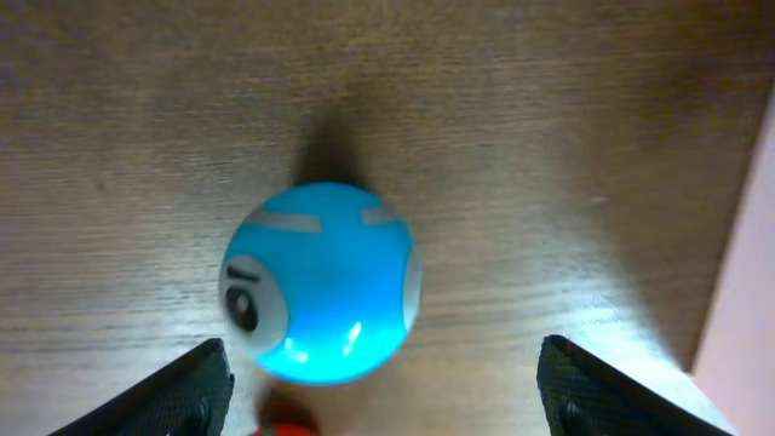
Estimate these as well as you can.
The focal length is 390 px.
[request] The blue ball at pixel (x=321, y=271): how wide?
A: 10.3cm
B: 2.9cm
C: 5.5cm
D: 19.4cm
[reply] C
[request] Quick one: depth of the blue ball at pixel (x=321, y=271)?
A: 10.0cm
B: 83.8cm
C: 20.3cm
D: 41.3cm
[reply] A
